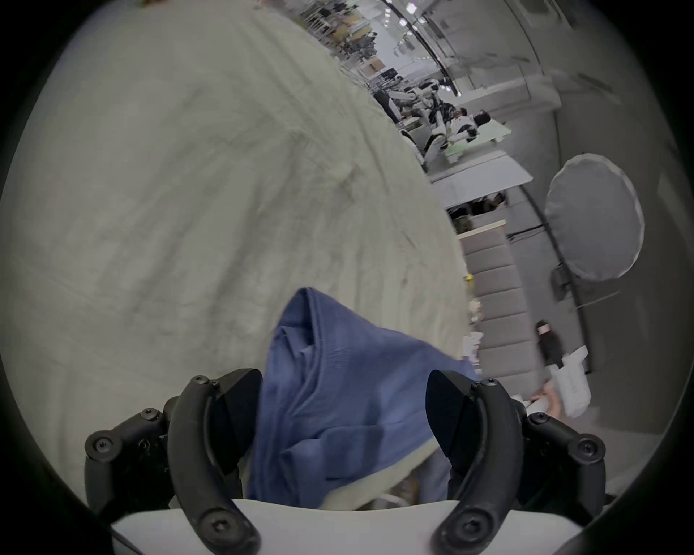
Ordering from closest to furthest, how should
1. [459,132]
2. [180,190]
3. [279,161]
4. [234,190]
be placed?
[180,190]
[234,190]
[279,161]
[459,132]

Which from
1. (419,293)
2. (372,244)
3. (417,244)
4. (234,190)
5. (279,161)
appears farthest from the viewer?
(417,244)

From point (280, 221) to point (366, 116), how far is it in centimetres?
49.9

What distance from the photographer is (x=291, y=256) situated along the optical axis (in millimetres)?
147

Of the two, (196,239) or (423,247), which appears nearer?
(196,239)

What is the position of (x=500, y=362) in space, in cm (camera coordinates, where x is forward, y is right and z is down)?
(82.5, 80.4, 44.3)

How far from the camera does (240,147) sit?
127 mm

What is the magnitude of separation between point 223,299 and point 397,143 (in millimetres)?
773

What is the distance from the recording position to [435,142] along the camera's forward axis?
231.8 cm

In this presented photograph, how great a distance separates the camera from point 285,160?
0.16 m

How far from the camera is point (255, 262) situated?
122 mm

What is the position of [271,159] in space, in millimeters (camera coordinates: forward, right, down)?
(151, -65, -102)

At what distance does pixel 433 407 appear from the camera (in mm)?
94

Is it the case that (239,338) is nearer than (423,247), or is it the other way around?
(239,338)

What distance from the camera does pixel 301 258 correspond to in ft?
0.51

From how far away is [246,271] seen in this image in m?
0.12

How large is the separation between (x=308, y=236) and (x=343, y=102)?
1.305 feet

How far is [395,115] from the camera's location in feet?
9.50

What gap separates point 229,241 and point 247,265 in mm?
18

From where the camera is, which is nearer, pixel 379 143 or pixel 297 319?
pixel 297 319

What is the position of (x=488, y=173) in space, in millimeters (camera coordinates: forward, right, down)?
(2504, 2252, -1680)

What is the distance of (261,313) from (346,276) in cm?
9.6

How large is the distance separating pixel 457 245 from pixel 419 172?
616 millimetres
